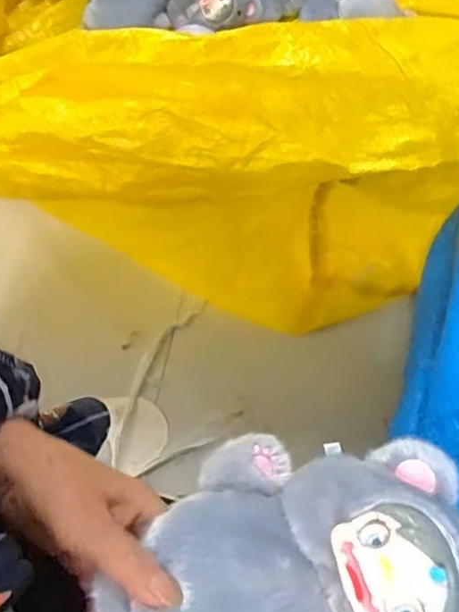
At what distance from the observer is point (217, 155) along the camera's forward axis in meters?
0.571

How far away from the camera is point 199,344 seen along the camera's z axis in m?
1.076

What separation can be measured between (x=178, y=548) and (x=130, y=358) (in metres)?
0.526

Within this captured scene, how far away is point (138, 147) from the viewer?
558 millimetres

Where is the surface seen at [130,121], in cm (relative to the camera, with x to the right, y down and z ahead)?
(-9.6, -17.9, 55.3)

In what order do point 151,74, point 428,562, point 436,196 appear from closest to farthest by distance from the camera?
point 428,562 < point 151,74 < point 436,196

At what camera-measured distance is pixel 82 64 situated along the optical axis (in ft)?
1.828

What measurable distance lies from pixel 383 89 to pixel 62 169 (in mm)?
323

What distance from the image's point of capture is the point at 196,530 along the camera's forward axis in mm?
332

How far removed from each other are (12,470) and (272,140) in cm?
38.1

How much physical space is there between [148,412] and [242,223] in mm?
293

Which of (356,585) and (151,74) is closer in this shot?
(356,585)

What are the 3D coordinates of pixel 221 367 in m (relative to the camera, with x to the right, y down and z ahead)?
(-0.017, 0.108, 1.104)

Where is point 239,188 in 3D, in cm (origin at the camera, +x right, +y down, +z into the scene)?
(1.0, -11.8, 58.5)

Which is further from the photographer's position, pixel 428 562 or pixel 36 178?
pixel 36 178

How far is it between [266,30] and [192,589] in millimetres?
519

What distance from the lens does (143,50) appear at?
0.571m

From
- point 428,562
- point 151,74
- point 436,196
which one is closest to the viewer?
point 428,562

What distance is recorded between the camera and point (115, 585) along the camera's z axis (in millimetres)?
315

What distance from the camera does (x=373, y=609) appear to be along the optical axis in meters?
0.309

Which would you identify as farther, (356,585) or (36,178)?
(36,178)

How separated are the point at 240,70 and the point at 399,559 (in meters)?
0.424

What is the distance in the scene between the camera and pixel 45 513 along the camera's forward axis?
0.320 m
